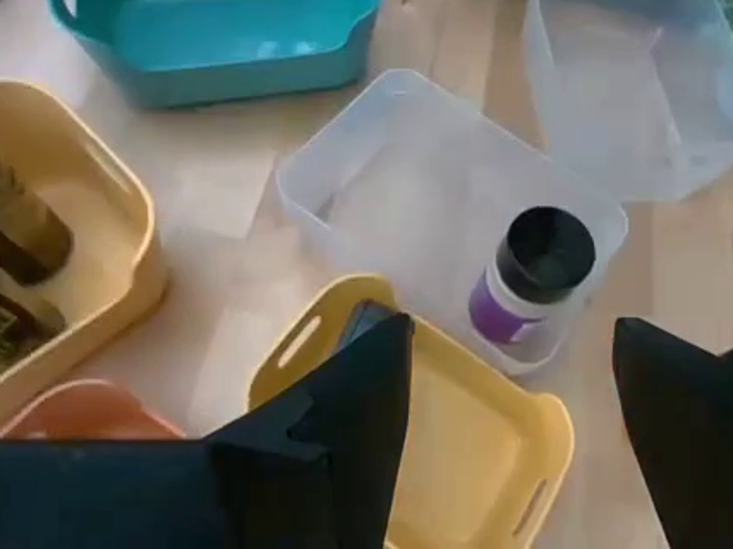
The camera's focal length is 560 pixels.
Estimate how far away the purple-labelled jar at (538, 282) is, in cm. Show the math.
Actual span ≈ 3.9 cm
Opposite edges: (497, 255), (564, 300)
Span in the image = √((564 − 497)² + (300 − 255)²) = 81 px
Distance from the camera = focal length × actual span / span in the image = 560 × 3.9 / 81 = 27.0 cm
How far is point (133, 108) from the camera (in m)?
0.396
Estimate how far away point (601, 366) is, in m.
0.366
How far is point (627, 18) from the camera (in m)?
0.510
